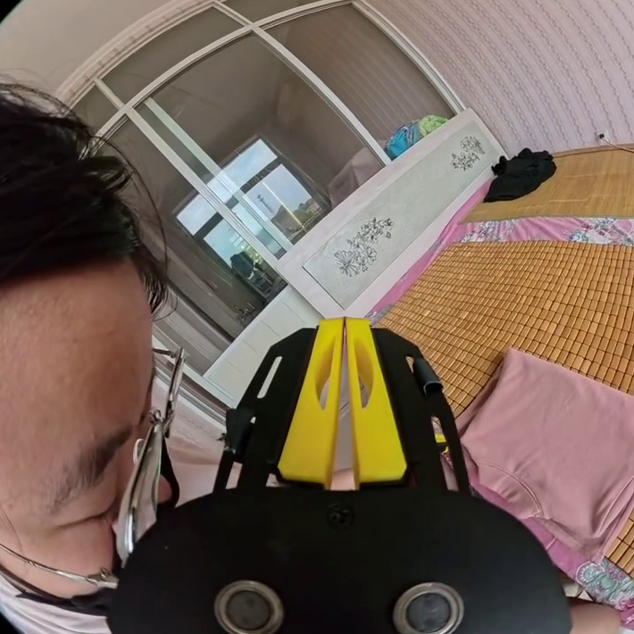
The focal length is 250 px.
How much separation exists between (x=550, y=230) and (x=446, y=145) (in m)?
1.080

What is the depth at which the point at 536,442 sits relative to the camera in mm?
408

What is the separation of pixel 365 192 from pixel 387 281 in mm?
575

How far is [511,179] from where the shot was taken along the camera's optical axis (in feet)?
3.971

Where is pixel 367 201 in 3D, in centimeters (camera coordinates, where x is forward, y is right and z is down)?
(142.6, 30.0, -71.1)

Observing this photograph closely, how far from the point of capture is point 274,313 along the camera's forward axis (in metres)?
1.619

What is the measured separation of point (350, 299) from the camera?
1.510m

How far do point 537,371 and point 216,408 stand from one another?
73.68 inches

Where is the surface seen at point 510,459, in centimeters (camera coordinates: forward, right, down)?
(43.8, 46.5, 35.2)

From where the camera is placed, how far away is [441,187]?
4.820 ft

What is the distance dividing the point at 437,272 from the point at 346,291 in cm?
54.9

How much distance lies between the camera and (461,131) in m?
1.419

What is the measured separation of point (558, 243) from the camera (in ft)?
2.343

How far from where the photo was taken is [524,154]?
1251 millimetres

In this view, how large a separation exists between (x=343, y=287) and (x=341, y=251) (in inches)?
8.62

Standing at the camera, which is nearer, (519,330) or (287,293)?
(519,330)

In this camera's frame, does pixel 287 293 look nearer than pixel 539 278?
No

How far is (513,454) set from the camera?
440mm

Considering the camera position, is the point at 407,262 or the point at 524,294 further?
the point at 407,262

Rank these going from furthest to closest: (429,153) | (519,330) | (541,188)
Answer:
(429,153) → (541,188) → (519,330)

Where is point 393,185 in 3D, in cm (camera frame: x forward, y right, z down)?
(143.0, 47.4, -84.6)

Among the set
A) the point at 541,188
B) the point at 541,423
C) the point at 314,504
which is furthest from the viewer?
the point at 541,188

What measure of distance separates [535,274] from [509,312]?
8.60 inches
